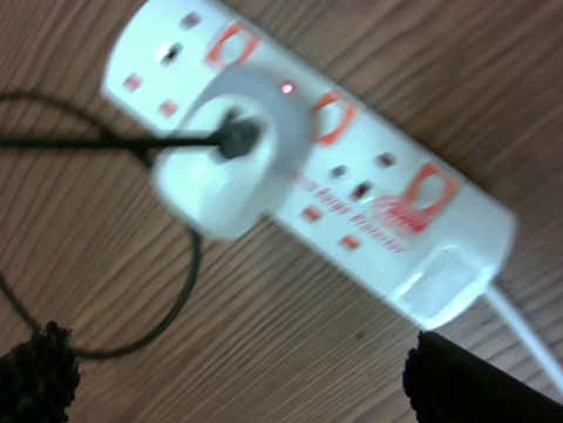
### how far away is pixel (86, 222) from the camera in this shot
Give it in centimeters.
About 23.3 centimeters

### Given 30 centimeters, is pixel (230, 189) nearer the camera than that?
Yes

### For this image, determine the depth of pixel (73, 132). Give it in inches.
About 8.7 inches

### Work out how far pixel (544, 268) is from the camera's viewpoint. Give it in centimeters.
About 19.5 centimeters

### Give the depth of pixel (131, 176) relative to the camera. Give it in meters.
About 0.220 meters

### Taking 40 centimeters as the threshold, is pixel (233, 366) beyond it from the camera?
No

